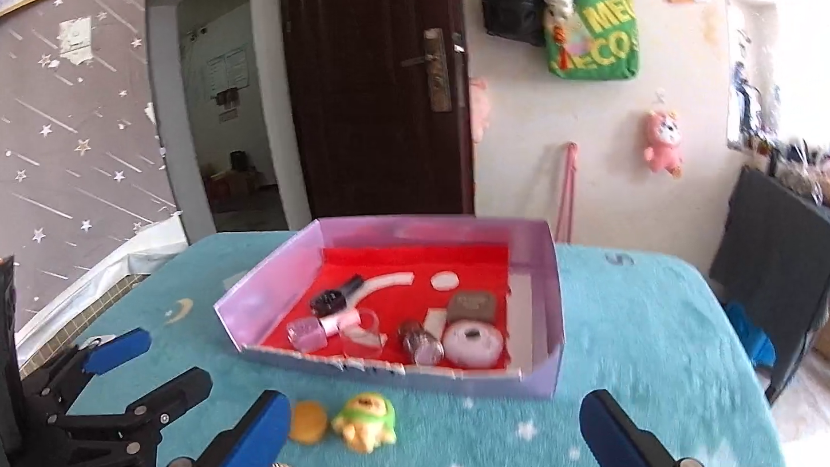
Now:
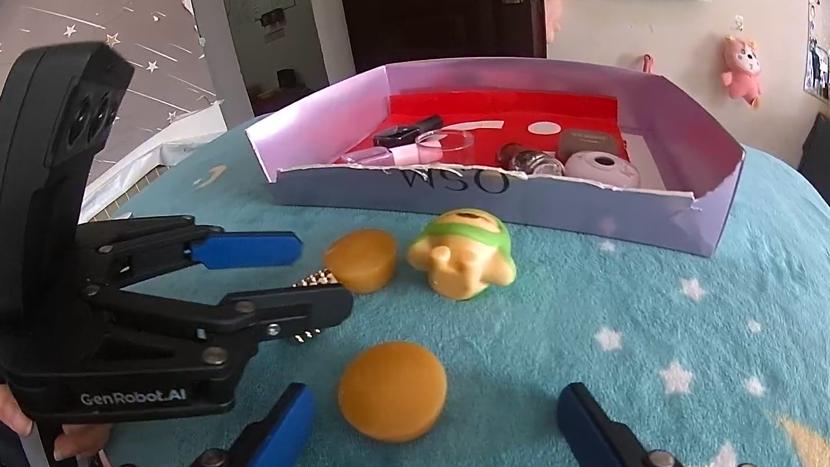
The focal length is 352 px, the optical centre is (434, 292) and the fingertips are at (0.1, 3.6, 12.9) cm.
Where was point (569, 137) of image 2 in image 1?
[455, 302]
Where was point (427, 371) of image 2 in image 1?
out of view
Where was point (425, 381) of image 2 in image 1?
out of view
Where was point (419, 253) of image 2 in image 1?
[338, 426]
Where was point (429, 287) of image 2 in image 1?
[345, 444]
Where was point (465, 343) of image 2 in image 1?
out of view
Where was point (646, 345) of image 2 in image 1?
out of view
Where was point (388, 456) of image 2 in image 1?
out of view
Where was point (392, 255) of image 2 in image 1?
[323, 422]
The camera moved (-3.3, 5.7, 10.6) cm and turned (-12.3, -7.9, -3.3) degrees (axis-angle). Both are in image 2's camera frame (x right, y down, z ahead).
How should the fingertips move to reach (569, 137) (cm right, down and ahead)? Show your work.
Match in image 1: (455, 302)
Lens distortion: too large to triangulate
Depth ≈ 23.9 cm
Right of the camera ≈ 10.5 cm
Down from the camera ≈ -12.0 cm
Offset = (right, down, depth) − fingertips = (10.5, -12.0, 23.9) − (0.1, 3.6, 12.9) = (10.4, -15.6, 11.0) cm
Would closing now pinch that exact spot? no
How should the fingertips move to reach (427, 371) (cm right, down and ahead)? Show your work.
Match in image 1: out of view, so can't triangulate
Depth ≈ 11.6 cm
Right of the camera = (x − centre x) × depth ÷ focal length = (427 − 434) × 11.6 ÷ 352 = -0.2 cm
Down from the camera = (y − centre y) × depth ÷ focal length = (371 − 292) × 11.6 ÷ 352 = 2.6 cm
Offset = (right, down, depth) − fingertips = (-0.2, 2.6, 11.6) − (0.1, 3.6, 12.9) = (-0.3, -1.0, -1.3) cm
Would closing now pinch that exact spot? maybe
